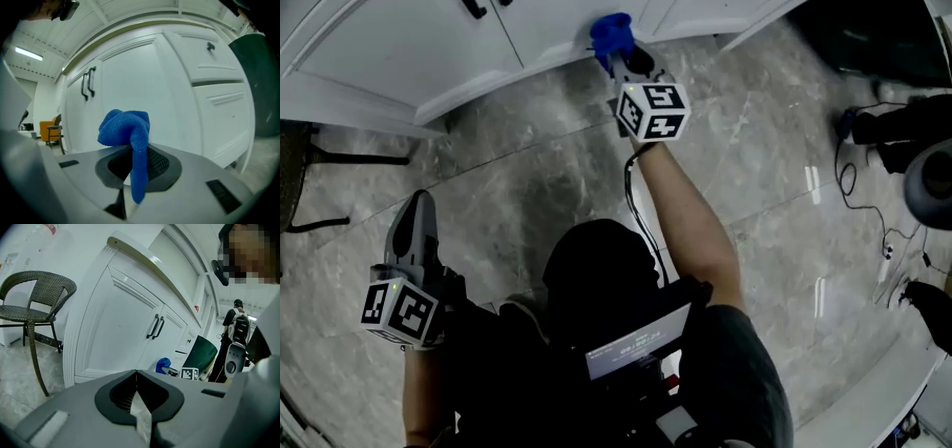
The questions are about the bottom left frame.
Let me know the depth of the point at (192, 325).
About 553mm.
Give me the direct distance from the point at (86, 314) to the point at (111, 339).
About 123mm.
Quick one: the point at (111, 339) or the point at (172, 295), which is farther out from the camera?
Farther: the point at (172, 295)
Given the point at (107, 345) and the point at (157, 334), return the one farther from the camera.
The more distant is the point at (157, 334).
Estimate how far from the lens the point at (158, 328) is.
Somewhere near 361mm.
